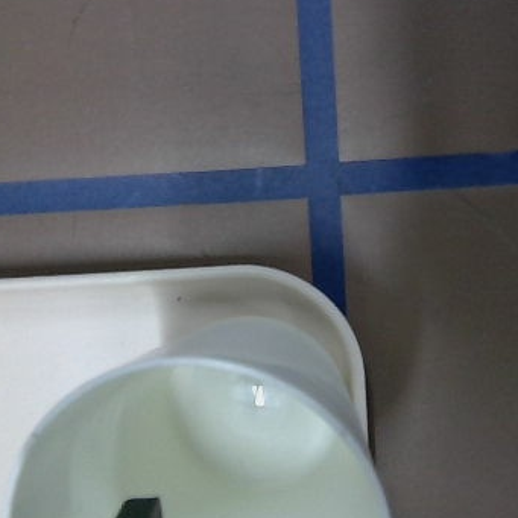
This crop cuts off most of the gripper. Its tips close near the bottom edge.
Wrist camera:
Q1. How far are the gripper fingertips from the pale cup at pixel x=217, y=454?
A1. My estimate: 7.7 centimeters.

